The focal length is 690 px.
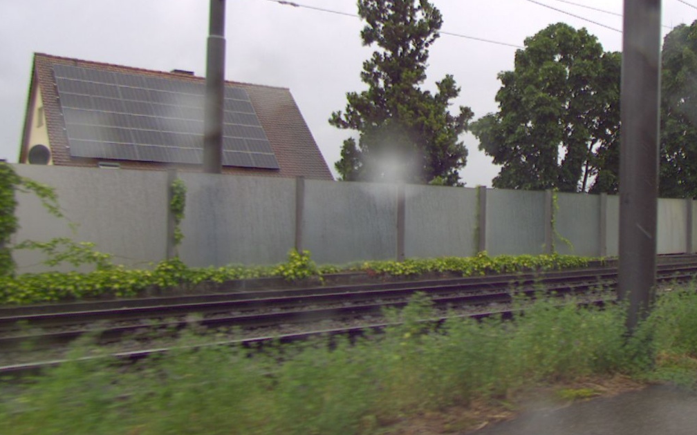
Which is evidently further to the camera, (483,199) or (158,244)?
(483,199)

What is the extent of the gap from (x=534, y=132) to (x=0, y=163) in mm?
13855

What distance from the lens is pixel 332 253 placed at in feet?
45.7

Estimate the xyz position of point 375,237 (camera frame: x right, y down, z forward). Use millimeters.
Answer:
(603, 399, 14430)

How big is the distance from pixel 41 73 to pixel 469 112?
16515 mm

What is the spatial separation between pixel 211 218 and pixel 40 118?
19.9 metres

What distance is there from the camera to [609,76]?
20.9 meters

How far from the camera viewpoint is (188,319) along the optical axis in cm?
980

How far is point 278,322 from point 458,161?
17.9 meters

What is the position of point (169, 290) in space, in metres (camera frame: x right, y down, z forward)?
(-2.92, 1.16, 11.72)

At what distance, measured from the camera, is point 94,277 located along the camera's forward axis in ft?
36.3

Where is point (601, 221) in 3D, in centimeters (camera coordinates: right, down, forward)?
(726, 10, 1905)

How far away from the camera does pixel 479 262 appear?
1581cm

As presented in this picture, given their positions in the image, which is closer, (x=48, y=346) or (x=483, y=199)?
(x=48, y=346)

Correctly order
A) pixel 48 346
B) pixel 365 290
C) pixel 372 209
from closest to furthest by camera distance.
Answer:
pixel 48 346
pixel 365 290
pixel 372 209

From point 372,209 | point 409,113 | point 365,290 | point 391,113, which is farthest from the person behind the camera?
point 391,113

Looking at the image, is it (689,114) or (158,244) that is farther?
(689,114)

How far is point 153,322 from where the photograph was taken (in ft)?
27.3

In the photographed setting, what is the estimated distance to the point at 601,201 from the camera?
62.6 ft

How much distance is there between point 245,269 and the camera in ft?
41.7

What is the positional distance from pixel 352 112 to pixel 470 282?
15.1m

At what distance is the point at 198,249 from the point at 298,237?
1.93 meters

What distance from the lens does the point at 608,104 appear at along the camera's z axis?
71.5 ft
